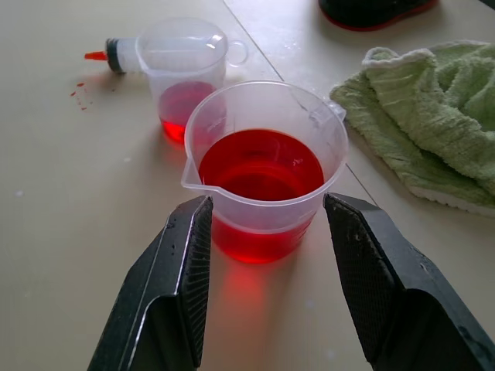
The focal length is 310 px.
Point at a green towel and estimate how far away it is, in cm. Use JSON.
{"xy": [421, 104], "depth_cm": 28.3}
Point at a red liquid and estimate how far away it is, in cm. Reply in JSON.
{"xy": [182, 97], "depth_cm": 26.2}
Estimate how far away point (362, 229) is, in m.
0.073
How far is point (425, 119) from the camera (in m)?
0.279
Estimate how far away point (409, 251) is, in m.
0.065
